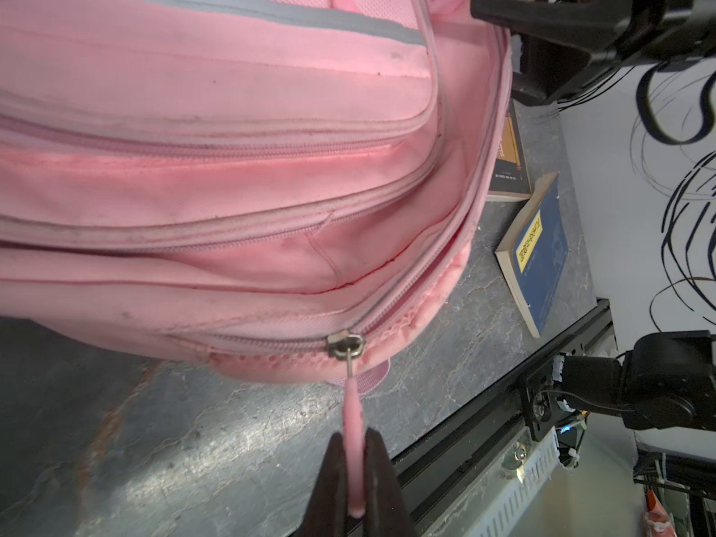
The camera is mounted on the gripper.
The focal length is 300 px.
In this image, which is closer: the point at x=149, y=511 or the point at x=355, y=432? the point at x=355, y=432
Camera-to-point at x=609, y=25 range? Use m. roughly 0.156 m
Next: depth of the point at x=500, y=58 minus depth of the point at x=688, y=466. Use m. roughly -0.337 m
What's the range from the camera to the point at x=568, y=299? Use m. roughly 0.480 m
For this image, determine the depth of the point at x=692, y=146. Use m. roughly 0.497 m
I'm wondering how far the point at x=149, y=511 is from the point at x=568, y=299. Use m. roughly 0.555 m
